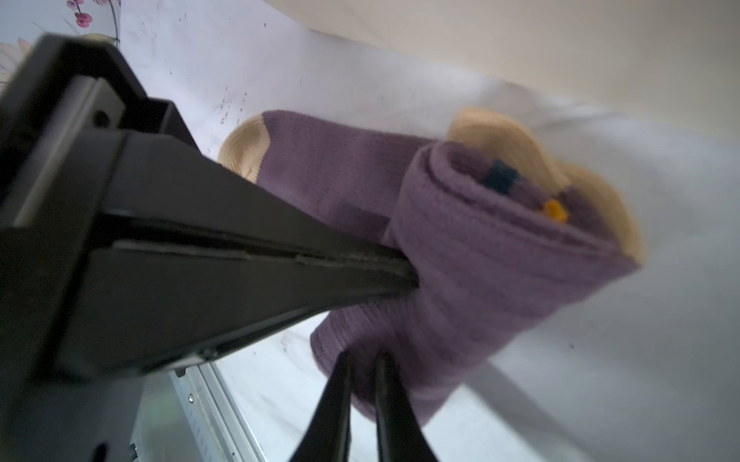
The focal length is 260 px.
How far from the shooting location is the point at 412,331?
87mm

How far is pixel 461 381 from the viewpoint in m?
0.091

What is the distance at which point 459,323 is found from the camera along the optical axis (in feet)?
0.253

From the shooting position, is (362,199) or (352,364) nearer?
(352,364)

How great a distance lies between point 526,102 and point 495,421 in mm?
103

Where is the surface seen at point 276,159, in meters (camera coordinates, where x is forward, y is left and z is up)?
(0.152, 0.050, 0.033)

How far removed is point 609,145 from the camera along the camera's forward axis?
2.70 inches

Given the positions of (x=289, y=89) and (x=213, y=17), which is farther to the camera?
(x=213, y=17)

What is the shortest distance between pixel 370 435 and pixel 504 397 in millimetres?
76

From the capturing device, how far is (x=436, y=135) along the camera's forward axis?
3.81 inches

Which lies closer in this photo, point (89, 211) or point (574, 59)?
point (89, 211)

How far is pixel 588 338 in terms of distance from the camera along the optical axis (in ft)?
0.248

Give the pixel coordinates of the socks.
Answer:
(480, 255)

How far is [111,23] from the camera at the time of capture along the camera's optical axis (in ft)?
1.338

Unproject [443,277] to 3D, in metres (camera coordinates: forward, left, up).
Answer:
(0.078, -0.024, -0.016)

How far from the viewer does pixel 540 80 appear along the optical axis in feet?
0.251

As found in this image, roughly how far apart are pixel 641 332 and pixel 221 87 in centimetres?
25.6

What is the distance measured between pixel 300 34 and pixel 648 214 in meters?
0.158
